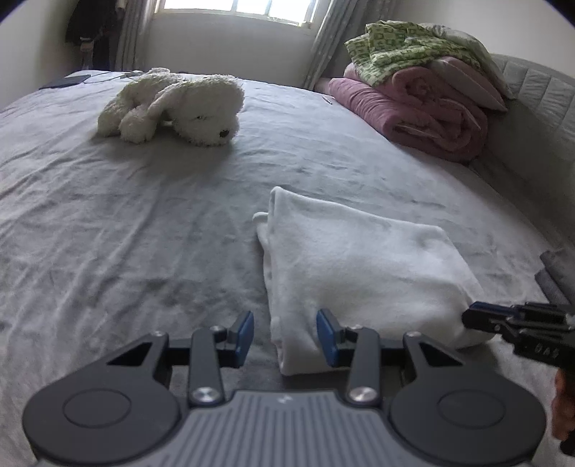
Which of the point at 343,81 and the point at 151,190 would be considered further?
the point at 343,81

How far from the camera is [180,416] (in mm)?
52

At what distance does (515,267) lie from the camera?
383 millimetres

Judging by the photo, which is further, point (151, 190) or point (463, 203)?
point (463, 203)

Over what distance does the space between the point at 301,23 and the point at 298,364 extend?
2541mm

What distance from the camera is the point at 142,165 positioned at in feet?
1.03

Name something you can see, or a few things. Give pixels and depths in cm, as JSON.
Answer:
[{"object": "plush dog", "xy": [180, 108], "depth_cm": 35.9}, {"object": "white garment", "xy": [359, 266], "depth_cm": 20.2}]

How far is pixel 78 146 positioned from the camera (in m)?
0.32

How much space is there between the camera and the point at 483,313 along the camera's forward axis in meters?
0.18

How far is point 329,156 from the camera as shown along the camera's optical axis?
497 millimetres

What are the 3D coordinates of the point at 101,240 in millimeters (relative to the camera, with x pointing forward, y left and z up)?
(205, 167, 12)

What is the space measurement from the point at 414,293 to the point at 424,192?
15.32 inches

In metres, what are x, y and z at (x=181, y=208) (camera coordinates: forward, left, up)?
(0.267, 0.107, 0.046)

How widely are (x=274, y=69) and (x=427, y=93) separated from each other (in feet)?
5.34

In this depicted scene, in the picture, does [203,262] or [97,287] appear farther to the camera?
[203,262]

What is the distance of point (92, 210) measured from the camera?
0.753 feet

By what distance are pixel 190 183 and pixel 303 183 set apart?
160mm

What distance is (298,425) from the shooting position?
0.167ft
